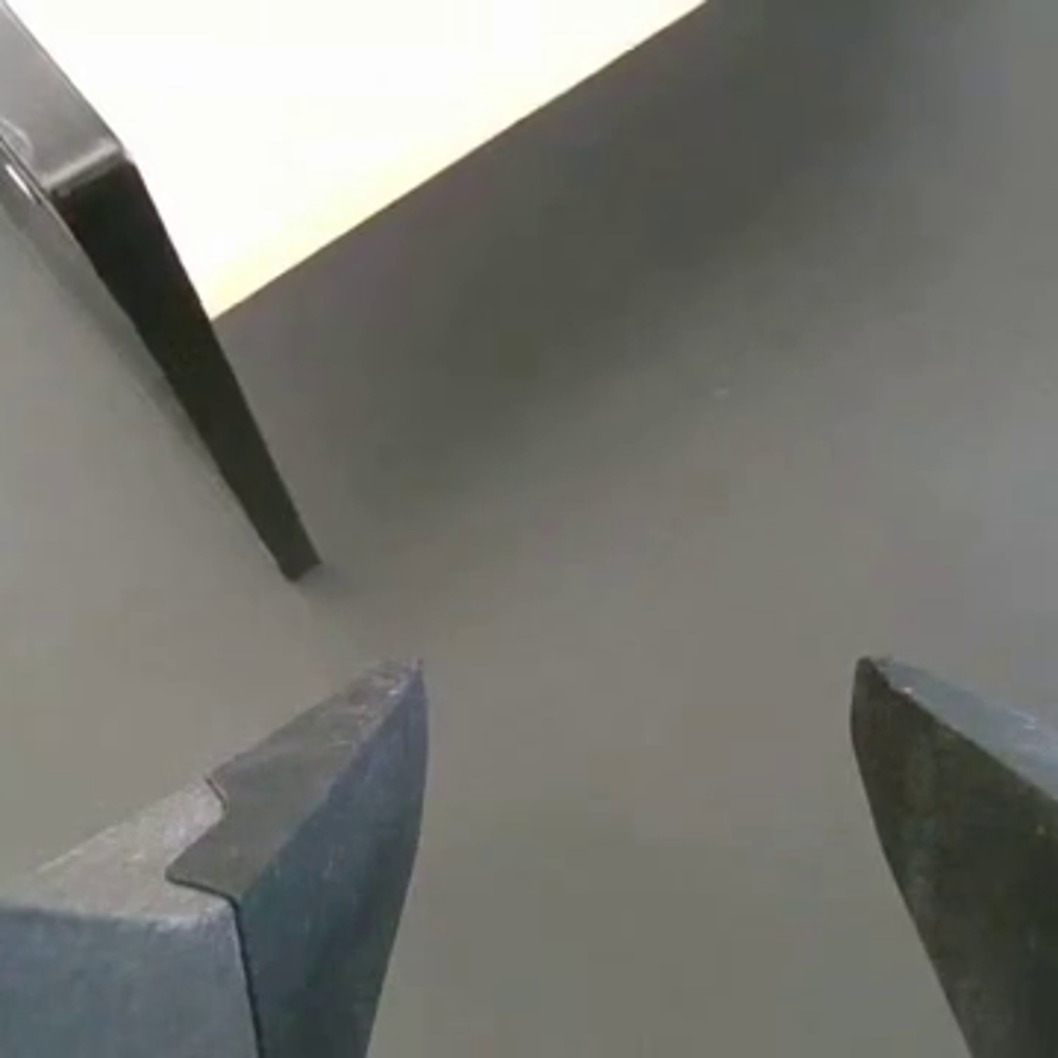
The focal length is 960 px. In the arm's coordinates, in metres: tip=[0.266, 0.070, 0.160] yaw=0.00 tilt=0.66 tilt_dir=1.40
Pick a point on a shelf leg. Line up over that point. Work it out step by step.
Shelf leg: at (189, 383)
Where the gripper would land: (506, 782)
Error right in the image ≈ -0.065 m
Error up in the image ≈ 0.058 m
Image right, in the arm's axes = (cos(yaw), sin(yaw)) = (cos(0.00), sin(0.00)) = (1.000, 0.000)
Image up, in the arm's axes = (-sin(yaw), cos(yaw)) = (0.000, 1.000)
Move = error right × image right + error up × image up = -0.065 × (1.000, 0.000) + 0.058 × (0.000, 1.000) = (-0.065, 0.058) m
New position = tip + move = (0.266, 0.070) + (-0.065, 0.058) = (0.201, 0.128) m
Length of the move = √((-0.065)² + 0.058²) = 0.087 m
Already lined up (within 0.02 m)? 0.087 ≥ 0.02, so no
